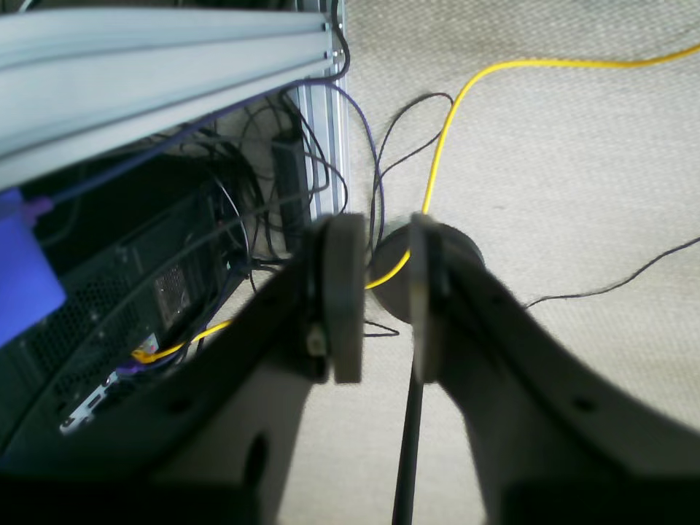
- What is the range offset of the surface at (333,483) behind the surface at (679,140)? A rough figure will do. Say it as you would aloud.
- sixty-eight centimetres
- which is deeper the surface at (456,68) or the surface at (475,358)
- the surface at (456,68)
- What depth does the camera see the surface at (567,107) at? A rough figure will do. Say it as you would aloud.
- fifty-four centimetres
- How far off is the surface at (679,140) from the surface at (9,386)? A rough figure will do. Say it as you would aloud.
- eighty-one centimetres
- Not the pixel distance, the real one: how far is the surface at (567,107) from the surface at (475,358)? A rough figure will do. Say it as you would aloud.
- fifty-nine centimetres
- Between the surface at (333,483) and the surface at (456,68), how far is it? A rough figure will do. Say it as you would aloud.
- one hundred sixteen centimetres
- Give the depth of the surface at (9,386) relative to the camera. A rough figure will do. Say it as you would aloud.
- thirty-five centimetres
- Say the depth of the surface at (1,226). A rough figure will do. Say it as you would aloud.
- fourteen centimetres
